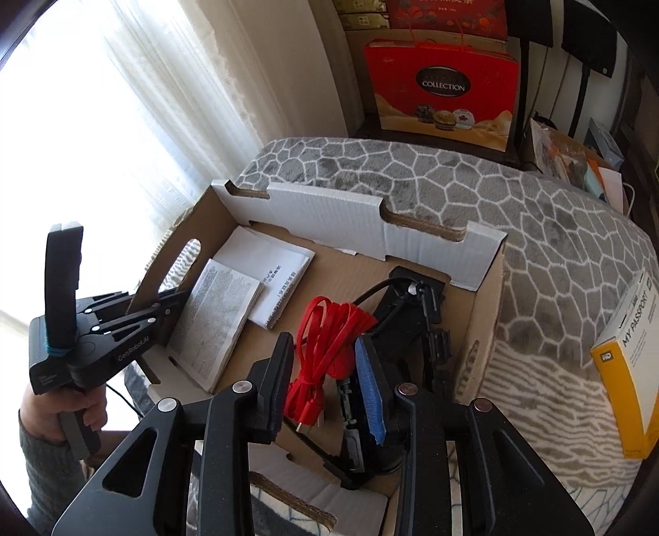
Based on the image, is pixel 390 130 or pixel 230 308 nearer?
pixel 230 308

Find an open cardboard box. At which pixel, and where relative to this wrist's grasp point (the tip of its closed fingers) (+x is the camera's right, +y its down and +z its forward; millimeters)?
(330, 215), offset (4, -78, 48)

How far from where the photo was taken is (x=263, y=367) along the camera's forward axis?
0.297ft

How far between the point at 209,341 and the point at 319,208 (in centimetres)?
14.3

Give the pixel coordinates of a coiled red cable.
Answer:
(330,330)

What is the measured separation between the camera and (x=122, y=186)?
32.2cm

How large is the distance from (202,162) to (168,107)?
0.441 ft

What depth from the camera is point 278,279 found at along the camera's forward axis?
0.668ft

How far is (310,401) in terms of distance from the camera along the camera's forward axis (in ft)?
0.42

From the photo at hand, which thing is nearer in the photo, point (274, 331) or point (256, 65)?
point (274, 331)

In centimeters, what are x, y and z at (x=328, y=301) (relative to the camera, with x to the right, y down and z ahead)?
(0.3, 1.6, 14.7)

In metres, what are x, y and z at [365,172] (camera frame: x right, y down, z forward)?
(0.045, -0.106, 0.250)

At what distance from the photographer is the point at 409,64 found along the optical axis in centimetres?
36.4

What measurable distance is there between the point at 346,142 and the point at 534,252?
24.4cm

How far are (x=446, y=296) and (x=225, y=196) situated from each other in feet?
0.70

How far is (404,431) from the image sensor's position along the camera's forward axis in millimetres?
62

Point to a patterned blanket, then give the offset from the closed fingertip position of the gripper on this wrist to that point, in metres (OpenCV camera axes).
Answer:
(536, 215), offset (0.202, -0.093, 0.045)

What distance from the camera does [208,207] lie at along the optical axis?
0.23 meters

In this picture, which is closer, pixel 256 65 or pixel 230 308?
pixel 230 308

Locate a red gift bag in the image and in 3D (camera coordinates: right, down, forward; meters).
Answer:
(443,91), at (0.254, -0.387, 0.390)

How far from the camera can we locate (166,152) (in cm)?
34.7
